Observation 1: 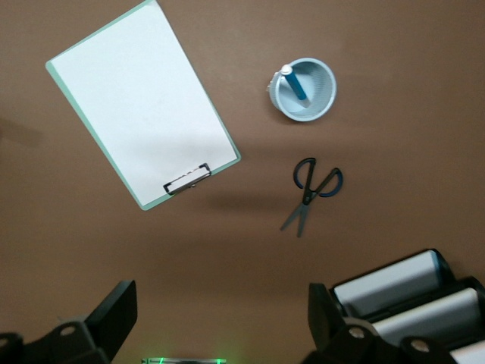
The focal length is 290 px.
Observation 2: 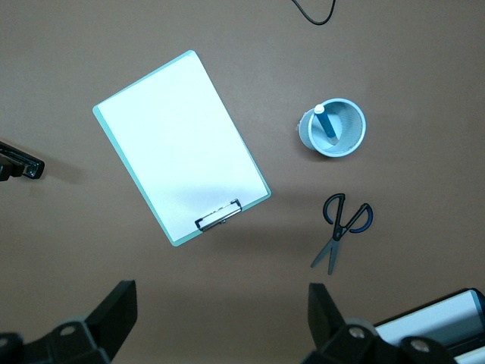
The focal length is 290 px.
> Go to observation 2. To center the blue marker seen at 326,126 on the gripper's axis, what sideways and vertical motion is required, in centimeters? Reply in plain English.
Move 15 centimetres to the right and 12 centimetres up to align with the blue marker seen at 326,126.
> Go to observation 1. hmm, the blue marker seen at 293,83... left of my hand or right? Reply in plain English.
Right, I think.
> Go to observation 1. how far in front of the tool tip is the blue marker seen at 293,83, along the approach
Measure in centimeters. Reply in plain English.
30 centimetres or so.
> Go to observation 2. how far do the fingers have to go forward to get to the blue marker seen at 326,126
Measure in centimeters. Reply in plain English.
33 centimetres from the fingertips.
